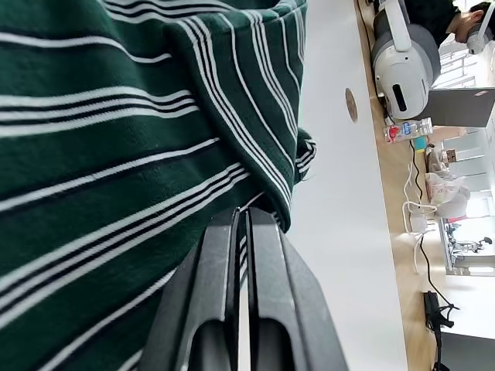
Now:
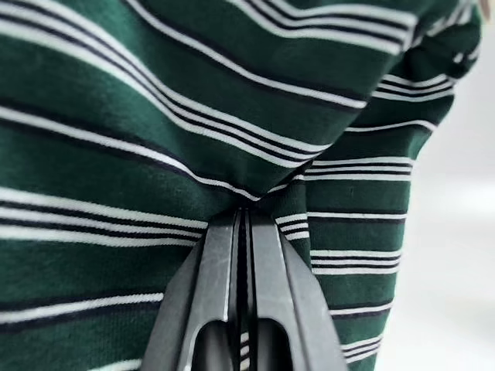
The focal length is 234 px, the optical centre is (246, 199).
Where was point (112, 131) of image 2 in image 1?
moved
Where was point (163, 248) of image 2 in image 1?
moved
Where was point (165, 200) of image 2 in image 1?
moved
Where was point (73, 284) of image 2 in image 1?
moved
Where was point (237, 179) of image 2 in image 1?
moved
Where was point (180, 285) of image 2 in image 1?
on the gripper
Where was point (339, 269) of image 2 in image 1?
out of view
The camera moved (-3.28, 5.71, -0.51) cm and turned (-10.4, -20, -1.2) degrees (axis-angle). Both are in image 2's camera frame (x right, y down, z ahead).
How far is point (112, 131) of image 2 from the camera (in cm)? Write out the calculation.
In image 1: it moved, so can't triangulate
Depth ≈ 6.4 cm
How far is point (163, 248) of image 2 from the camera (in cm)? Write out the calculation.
In image 1: it moved, so can't triangulate
Depth ≈ 8.1 cm
